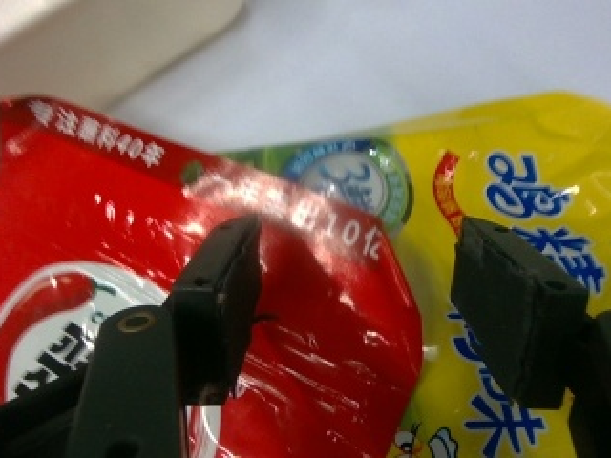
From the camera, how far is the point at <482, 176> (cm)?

About 12.4 centimeters from the camera.

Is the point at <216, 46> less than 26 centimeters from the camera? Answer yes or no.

Yes.

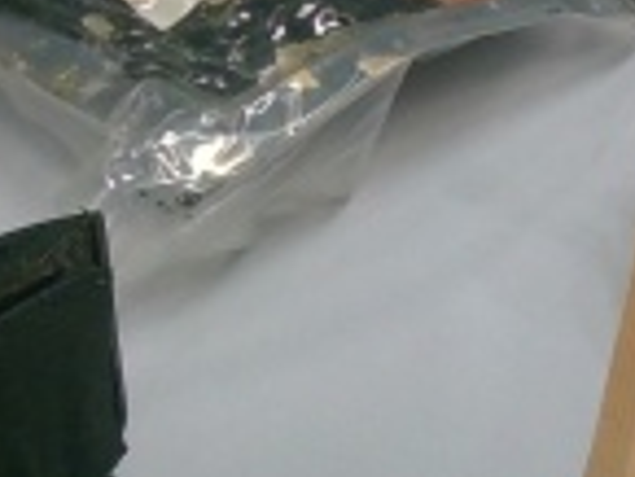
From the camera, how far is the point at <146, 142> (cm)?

About 19.5 centimeters from the camera.

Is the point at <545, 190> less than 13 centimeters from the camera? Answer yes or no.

No.

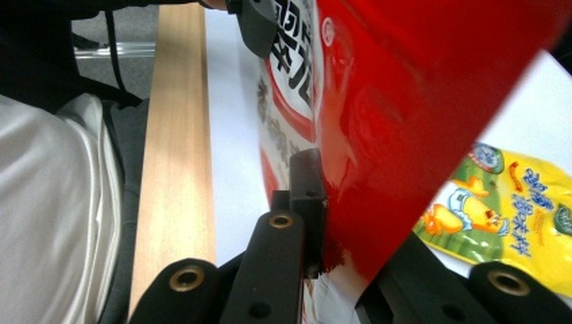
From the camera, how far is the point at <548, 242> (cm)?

About 26.1 centimeters from the camera.

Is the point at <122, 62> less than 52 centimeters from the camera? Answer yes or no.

No.

